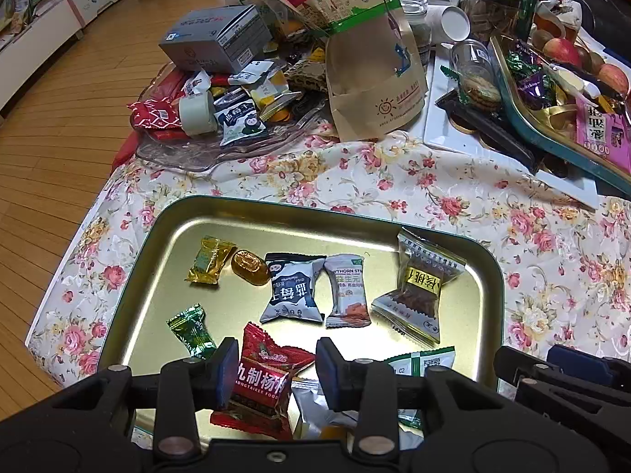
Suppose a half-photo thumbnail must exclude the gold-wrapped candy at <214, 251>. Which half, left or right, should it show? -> Right
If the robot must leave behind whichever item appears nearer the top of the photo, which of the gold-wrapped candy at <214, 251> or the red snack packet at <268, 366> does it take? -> The red snack packet
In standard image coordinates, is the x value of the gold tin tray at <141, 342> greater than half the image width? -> No
